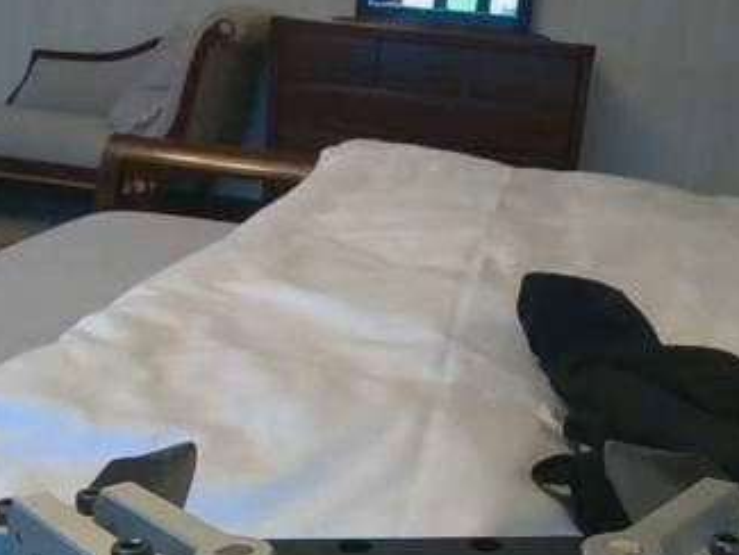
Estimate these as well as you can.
Estimate the camera's range to point (246,46). (in mm) Tell me briefly.
Approximately 3150 mm.
Estimate the camera's range to point (19,312). (in mm) Tell me briefly.
Approximately 1156 mm.
Estimate the camera's range to point (223,346). (in mm) Tell me briefly.
Approximately 626 mm.
Estimate the camera's range to point (110,410). (in mm) Tell me briefly.
Approximately 514 mm.
